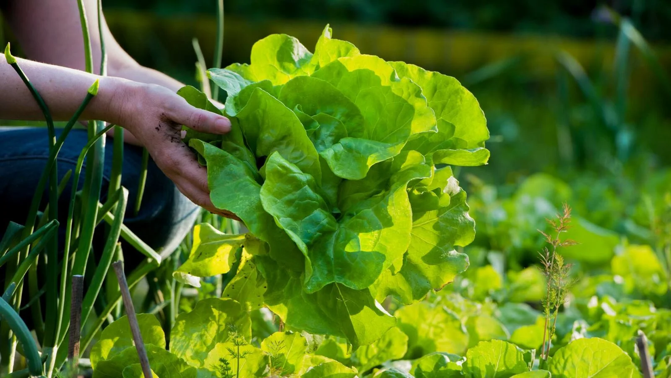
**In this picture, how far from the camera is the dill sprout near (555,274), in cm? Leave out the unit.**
109.0

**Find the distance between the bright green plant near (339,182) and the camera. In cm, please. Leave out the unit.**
104.4

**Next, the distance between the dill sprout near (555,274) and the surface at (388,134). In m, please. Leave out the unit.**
0.245

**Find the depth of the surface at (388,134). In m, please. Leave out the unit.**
1.031

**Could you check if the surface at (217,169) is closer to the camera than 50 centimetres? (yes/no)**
no

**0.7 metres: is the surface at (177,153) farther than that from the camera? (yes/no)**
yes

